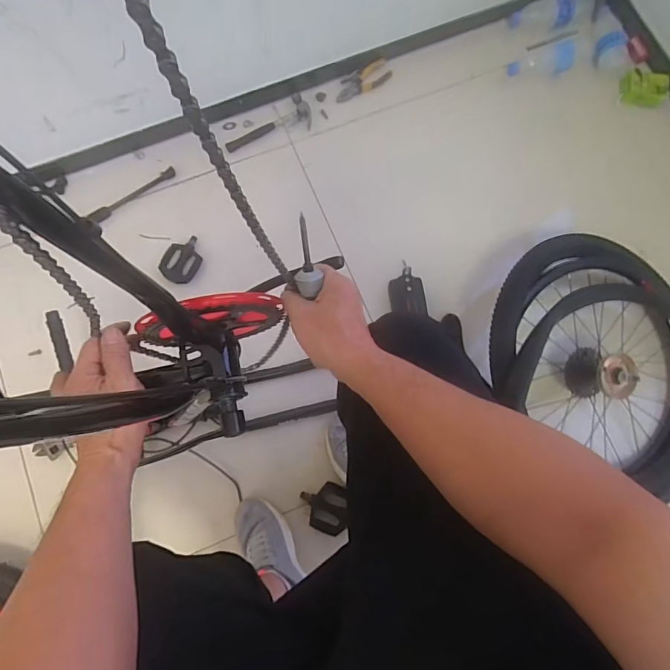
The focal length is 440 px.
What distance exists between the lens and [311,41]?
3.423 feet

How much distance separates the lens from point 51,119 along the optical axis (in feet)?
2.96

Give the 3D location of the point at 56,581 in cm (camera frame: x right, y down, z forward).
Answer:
(-18.3, 16.2, 28.9)

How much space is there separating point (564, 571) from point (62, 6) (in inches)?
41.15

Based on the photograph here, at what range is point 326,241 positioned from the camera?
1018 mm

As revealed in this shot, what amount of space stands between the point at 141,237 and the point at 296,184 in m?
0.38

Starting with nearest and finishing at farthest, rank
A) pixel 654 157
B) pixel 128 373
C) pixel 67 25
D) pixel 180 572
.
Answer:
pixel 128 373 < pixel 180 572 < pixel 67 25 < pixel 654 157

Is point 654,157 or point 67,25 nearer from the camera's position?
point 67,25

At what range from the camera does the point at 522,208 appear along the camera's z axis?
1280mm

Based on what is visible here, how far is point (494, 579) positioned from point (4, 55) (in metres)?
1.09

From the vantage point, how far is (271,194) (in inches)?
41.83

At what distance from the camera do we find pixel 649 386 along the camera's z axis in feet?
3.10

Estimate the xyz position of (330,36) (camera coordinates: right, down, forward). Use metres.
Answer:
(-0.011, -0.712, 1.048)

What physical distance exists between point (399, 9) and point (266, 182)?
1.675ft

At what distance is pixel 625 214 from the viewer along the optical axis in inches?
43.51

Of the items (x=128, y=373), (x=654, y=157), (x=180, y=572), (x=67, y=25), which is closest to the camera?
(x=128, y=373)

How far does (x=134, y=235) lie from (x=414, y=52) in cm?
83.3

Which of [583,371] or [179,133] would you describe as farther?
[179,133]

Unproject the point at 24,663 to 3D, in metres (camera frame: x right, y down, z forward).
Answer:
(-0.177, 0.187, 0.251)

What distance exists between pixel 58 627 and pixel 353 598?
22.9 centimetres

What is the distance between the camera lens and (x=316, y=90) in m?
1.07

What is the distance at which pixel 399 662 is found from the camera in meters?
0.36

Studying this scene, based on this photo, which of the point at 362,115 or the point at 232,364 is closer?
the point at 232,364
